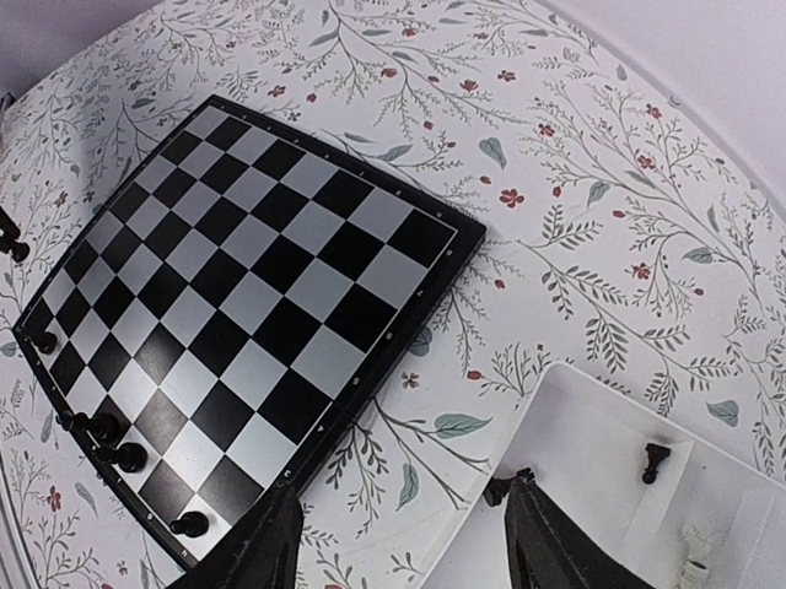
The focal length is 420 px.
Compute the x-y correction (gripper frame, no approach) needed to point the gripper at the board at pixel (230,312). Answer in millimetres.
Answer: left by 103, then down by 29
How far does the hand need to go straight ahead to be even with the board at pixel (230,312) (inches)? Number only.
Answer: 6.1
